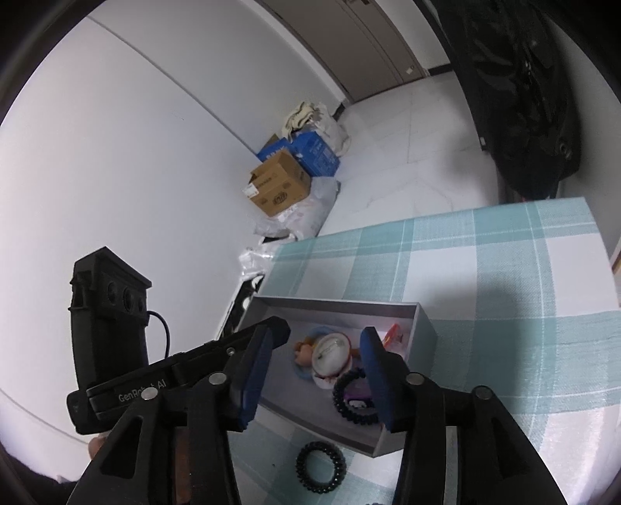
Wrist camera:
How far off is the spot at pixel (191, 123) from whoever took this picture?
[A] 132.4 cm
[B] 94.0 cm
B

Tell me which of the spot at pixel (500, 298) and the spot at pixel (352, 67) is more distant from the lens.
[A] the spot at pixel (500, 298)
[B] the spot at pixel (352, 67)
B

How much distance separates the camera from the spot at pixel (299, 338)?
[A] 26.3 cm
[B] 39.2 cm
[C] 58.7 cm
[D] 17.6 cm
A

I'd like the distance from the camera to the spot at pixel (295, 309).
[A] 42.1 cm
[B] 24.2 cm
B

Is the spot at pixel (515, 244) located more distant from the camera compared to the spot at pixel (138, 188)?
[A] Yes
[B] No
B

Calculate the distance from the spot at pixel (352, 67) to the spot at pixel (500, 298).
[A] 123.0 cm
[B] 248.6 cm
[C] 502.4 cm
B

